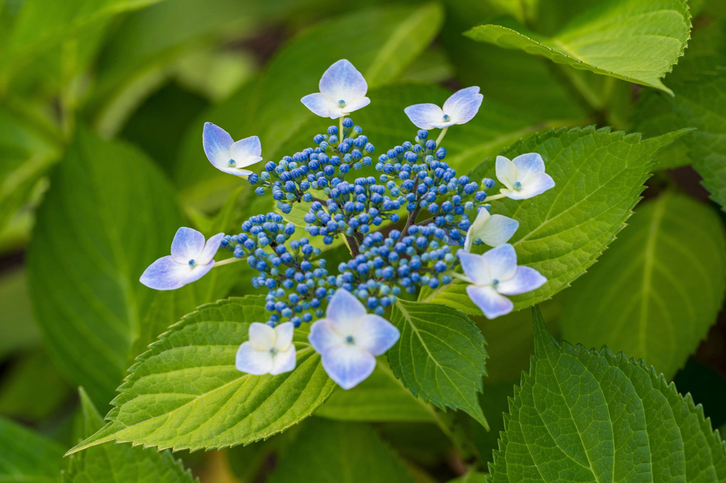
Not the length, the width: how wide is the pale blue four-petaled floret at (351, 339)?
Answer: 1 inch.
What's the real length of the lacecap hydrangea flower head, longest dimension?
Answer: 5 inches.
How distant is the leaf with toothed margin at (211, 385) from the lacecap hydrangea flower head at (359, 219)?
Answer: 3 inches.
